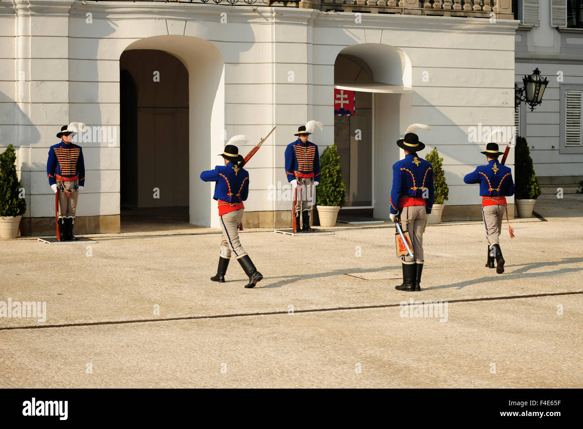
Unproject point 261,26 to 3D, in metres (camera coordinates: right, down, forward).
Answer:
(-0.58, -3.65, 15.52)

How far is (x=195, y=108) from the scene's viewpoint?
664 inches

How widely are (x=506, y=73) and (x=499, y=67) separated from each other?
0.77 feet

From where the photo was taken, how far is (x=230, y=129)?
15.5 m

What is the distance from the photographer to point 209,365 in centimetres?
602

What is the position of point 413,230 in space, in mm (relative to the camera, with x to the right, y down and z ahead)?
(1432, 187, 9414)

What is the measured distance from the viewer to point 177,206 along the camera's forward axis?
20938 millimetres

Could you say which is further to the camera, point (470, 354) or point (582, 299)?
point (582, 299)

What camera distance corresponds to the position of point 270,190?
1575 centimetres

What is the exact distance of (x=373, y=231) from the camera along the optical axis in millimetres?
15352

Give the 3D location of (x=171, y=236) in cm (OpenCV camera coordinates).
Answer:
(-217, 40, 1454)

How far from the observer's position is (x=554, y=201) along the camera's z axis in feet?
71.4

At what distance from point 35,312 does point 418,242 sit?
4.33m

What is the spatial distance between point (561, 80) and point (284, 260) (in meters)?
19.0

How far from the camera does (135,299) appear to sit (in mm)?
8617

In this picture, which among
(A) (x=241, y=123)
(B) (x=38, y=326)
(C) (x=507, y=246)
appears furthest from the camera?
(A) (x=241, y=123)

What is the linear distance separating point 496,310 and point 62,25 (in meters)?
9.72

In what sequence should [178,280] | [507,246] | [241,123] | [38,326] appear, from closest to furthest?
[38,326] < [178,280] < [507,246] < [241,123]

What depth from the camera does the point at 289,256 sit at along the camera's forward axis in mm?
11953

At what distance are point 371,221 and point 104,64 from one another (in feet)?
20.8

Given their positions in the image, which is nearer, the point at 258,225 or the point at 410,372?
the point at 410,372

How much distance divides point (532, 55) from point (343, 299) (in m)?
20.5
